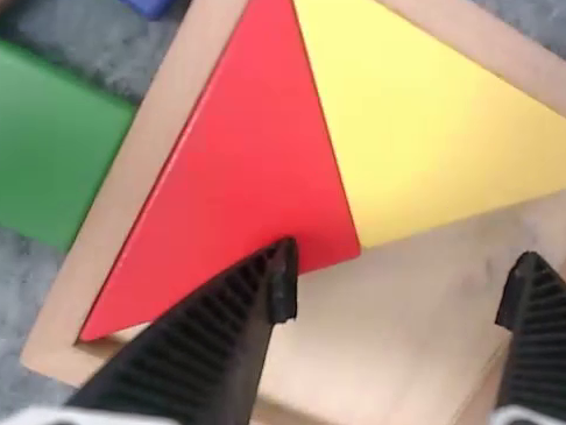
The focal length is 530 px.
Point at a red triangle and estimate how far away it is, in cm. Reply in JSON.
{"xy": [238, 207], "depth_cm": 13.1}
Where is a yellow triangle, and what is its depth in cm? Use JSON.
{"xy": [434, 136], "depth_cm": 12.8}
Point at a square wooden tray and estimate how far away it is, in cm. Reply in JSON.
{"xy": [181, 90], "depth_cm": 12.1}
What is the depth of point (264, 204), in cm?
13.1
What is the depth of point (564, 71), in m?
0.13
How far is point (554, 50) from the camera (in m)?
0.14
